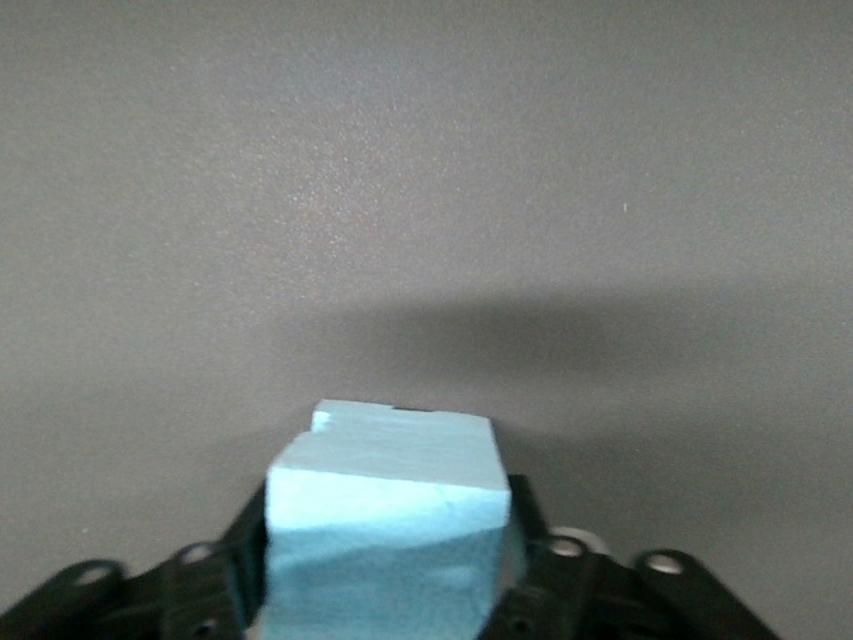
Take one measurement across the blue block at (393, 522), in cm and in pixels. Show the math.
True size ≈ 5.5 cm
Endpoints: (267, 519), (504, 526)
Size in the image = √((504 - 267)² + (526 - 519)²) = 237 px
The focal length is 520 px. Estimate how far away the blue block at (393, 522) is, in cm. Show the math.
Distance from the camera = focal length × true size / size in the image = 520 × 5.5 / 237 = 12.1 cm
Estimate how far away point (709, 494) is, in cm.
17.9
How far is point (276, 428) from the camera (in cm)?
17.9
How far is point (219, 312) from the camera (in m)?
0.175
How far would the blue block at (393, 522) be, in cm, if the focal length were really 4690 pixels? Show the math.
Distance from the camera = focal length × true size / size in the image = 4690 × 5.5 / 237 = 108.8 cm
